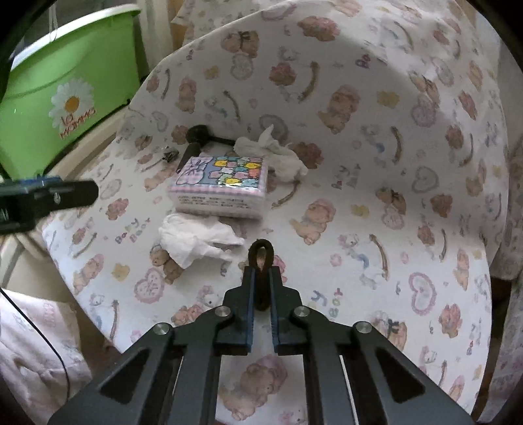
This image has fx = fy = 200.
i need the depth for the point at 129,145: 0.253 meters
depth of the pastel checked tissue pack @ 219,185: 0.142 meters
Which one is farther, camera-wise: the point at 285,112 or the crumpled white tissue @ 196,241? The point at 285,112
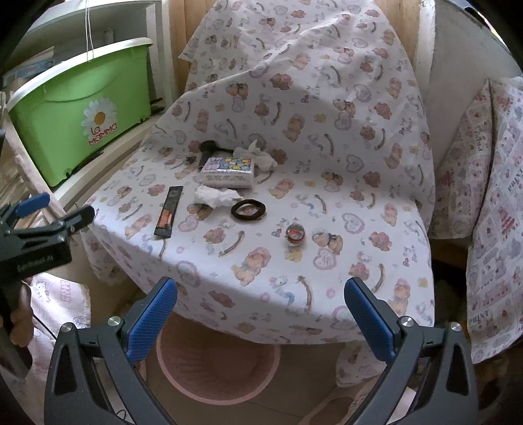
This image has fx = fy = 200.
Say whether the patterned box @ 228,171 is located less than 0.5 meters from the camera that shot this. Yes
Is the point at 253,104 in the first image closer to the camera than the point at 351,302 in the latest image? No
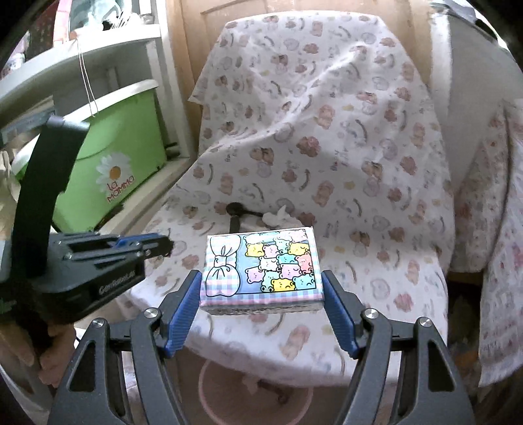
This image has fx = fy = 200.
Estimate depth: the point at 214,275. 0.113 meters
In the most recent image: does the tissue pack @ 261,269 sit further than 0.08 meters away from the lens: Yes
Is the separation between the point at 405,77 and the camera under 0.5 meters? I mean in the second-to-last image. Yes
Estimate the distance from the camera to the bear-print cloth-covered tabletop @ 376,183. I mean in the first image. 0.180 meters
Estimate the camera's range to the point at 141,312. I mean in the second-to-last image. 0.072 meters
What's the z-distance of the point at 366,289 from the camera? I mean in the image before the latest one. 0.088 meters
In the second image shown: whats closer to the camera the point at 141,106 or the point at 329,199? The point at 329,199
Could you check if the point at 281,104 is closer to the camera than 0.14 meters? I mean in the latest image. No
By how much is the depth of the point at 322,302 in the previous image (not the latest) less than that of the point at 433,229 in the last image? 0.076 meters
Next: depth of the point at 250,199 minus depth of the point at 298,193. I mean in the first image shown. -0.038 meters
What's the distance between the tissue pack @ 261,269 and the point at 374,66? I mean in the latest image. 0.396 meters
